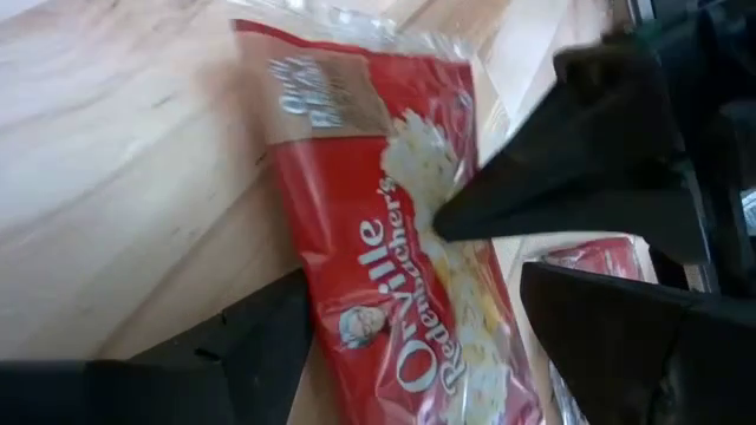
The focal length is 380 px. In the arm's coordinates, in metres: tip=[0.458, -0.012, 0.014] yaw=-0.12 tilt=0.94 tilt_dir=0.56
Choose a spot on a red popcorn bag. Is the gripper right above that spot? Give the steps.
Red popcorn bag: pixel (390, 236)
Going straight down, the gripper lands at: (409, 283)
Offset right in the image ~ -0.008 m
Offset up in the image ~ 0.013 m
Image right, in the arm's axes = (cos(yaw), sin(yaw)) = (cos(-0.12), sin(-0.12)) = (0.993, -0.120)
Image up, in the arm's axes = (-sin(yaw), cos(yaw)) = (0.120, 0.993)
Move = offset right * image right + offset up * image up = -0.008 * (0.993, -0.120) + 0.013 * (0.120, 0.993) = (-0.006, 0.014) m
Target = tip + move = (0.458, -0.012) + (-0.006, 0.014) = (0.452, 0.002) m
Distance to move = sqrt((-0.006)**2 + 0.014**2) = 0.015 m
Lined up (within 0.02 m)? 0.015 < 0.02, so yes
